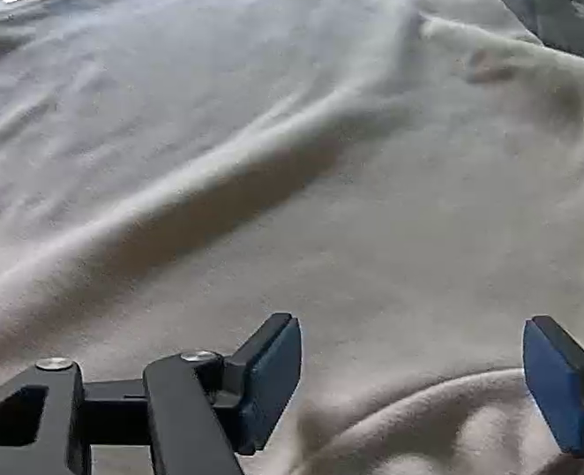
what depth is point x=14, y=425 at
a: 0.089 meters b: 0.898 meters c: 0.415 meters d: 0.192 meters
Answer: a
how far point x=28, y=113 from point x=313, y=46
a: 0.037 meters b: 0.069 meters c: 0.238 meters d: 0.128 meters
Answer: d
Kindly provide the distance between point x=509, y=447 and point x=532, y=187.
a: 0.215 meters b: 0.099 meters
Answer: b
